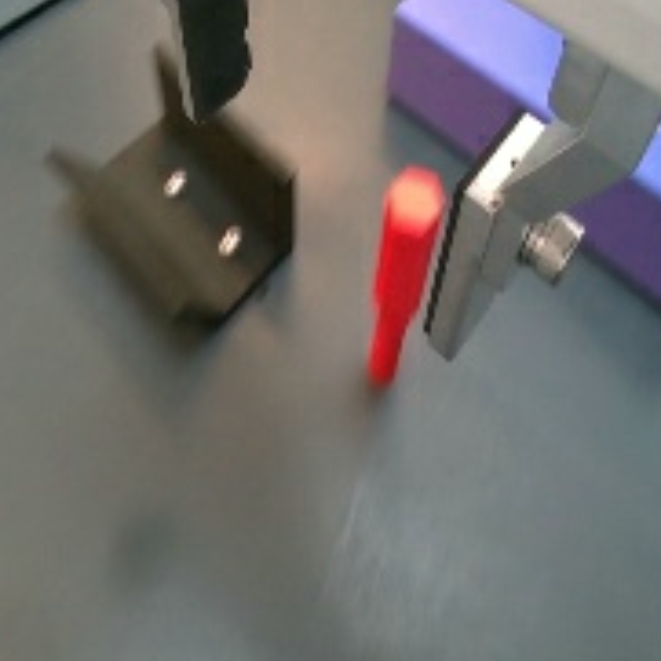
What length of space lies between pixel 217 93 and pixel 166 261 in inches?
6.35

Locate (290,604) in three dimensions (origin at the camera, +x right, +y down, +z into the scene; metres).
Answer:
(-0.018, 0.093, 0.259)

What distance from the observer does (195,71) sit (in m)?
0.153

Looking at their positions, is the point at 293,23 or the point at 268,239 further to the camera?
the point at 293,23

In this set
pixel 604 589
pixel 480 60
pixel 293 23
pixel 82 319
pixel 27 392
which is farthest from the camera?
pixel 293 23

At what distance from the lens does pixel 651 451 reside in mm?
301

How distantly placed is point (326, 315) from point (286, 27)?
20.0cm

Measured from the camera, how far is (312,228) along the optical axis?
1.147ft

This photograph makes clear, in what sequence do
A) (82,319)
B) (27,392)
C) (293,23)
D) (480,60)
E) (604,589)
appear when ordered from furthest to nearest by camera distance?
(293,23) → (480,60) → (82,319) → (27,392) → (604,589)

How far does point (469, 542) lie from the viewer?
0.276 meters

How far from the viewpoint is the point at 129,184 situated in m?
0.348

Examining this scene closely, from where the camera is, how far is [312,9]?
43.9 cm

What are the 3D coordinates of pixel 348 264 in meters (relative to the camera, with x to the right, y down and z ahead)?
(0.010, -0.029, 0.339)

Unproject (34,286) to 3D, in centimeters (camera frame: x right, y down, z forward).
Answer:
(-17.3, -1.9, 32.1)

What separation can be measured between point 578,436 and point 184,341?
21.2cm

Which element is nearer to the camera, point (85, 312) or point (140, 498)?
point (140, 498)

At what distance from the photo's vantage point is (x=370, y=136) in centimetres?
38.4

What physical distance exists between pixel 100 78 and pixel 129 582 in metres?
0.273

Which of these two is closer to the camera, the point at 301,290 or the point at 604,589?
the point at 604,589

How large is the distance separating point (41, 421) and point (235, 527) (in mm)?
111

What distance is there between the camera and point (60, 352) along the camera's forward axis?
0.998ft

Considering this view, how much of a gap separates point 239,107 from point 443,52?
139mm

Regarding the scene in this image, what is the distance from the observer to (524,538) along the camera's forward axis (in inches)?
10.96
